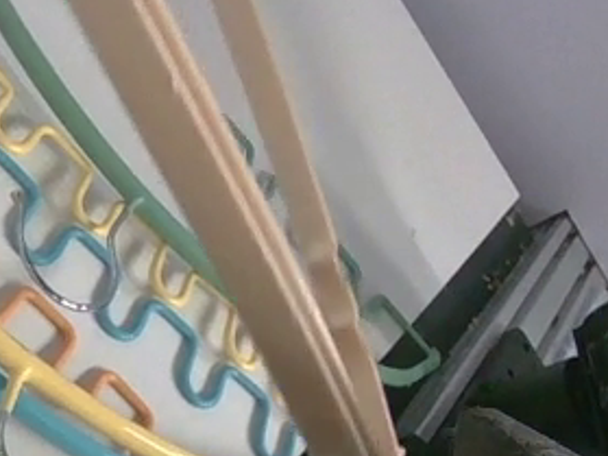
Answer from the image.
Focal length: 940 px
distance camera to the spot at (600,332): 50.7 cm
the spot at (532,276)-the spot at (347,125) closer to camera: The spot at (347,125)
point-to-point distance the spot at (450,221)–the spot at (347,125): 10.9 cm
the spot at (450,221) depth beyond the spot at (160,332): 26.6 cm
